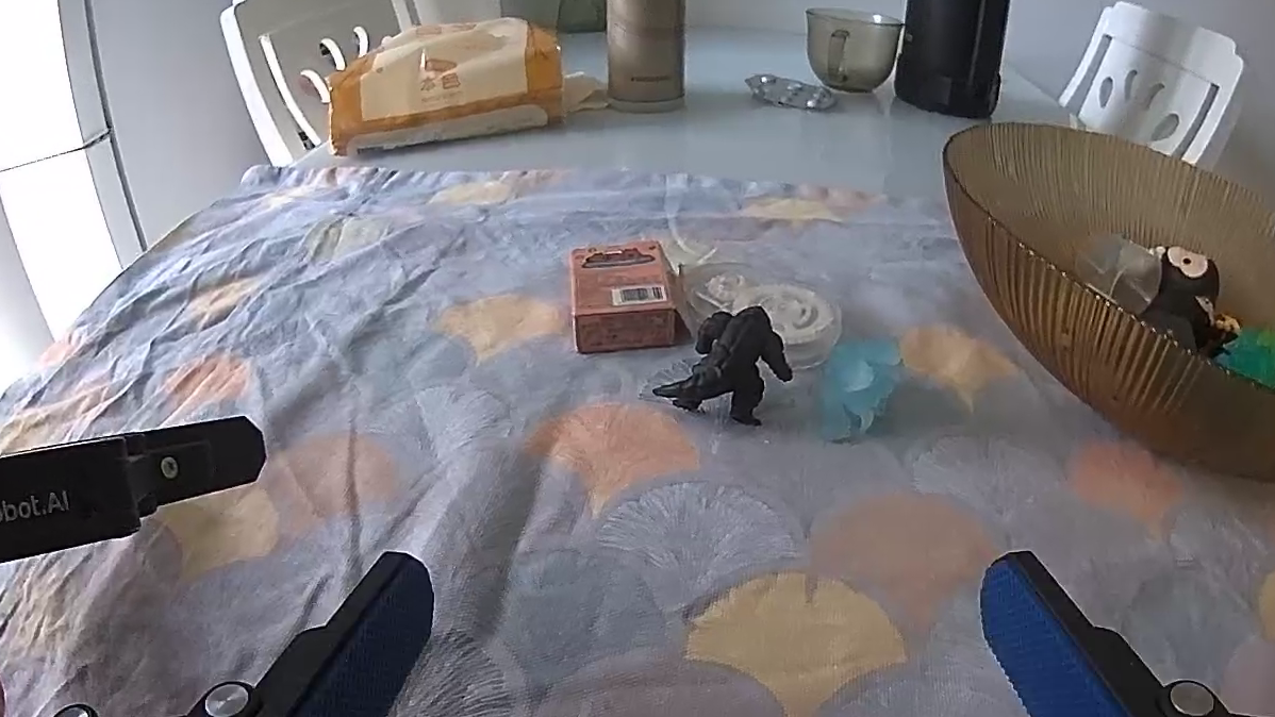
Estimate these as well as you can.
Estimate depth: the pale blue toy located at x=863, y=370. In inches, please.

The range from the camera to the pale blue toy located at x=863, y=370 is 8.2 in.

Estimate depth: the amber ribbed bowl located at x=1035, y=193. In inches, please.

The range from the camera to the amber ribbed bowl located at x=1035, y=193 is 12.6 in.

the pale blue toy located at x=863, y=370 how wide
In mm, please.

The span of the pale blue toy located at x=863, y=370 from edge to edge is 24 mm.

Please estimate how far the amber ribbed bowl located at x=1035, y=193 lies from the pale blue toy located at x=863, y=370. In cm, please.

The real-world distance between the amber ribbed bowl located at x=1035, y=193 and the pale blue toy located at x=863, y=370 is approximately 19.7 cm.

